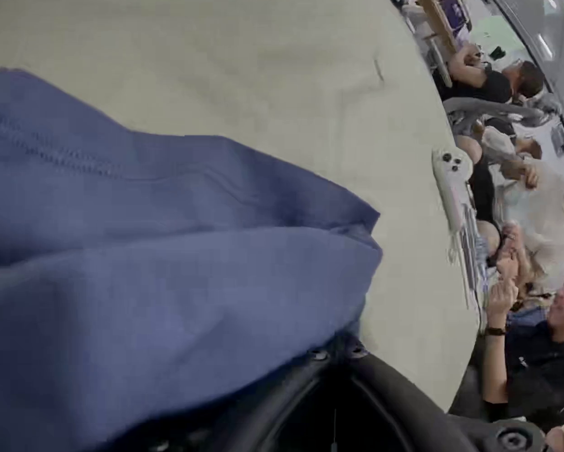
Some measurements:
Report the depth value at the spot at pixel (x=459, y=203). Maybe 33.0 centimeters.
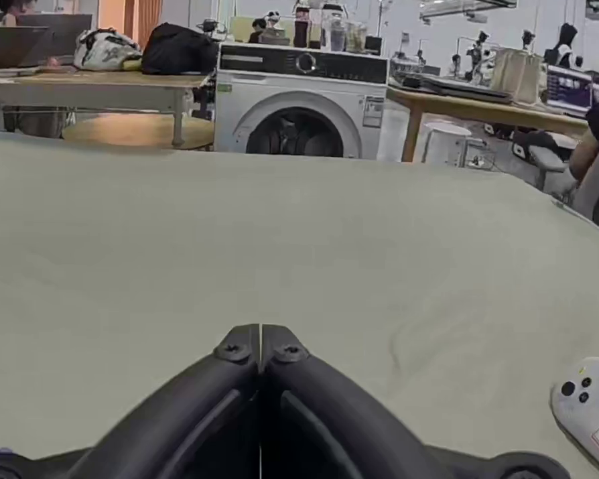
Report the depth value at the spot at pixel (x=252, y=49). Maybe 111.8 centimeters.
